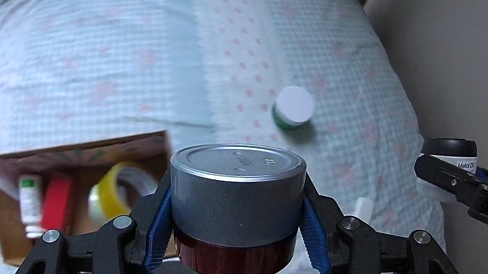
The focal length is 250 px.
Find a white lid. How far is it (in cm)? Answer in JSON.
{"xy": [294, 107], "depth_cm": 46.4}
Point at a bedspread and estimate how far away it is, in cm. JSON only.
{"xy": [113, 63], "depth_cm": 48.7}
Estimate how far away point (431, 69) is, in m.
0.58
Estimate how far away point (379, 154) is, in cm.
50.9
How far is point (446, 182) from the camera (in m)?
0.15
